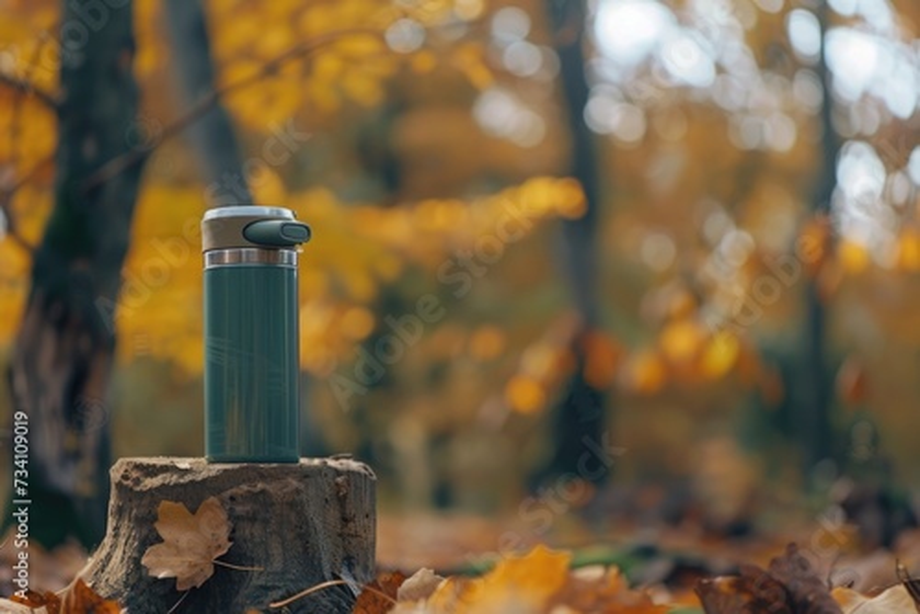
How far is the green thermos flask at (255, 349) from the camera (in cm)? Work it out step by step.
Edges: (255, 205), (255, 462)
Physical size ≈ 20.4 cm
Size in pixels = 462 - 205 = 257 px
Focal length ≈ 2220 px
Distance = focal length · physical size / size in pixels = 2220 · 20.4 / 257 = 176.2 cm
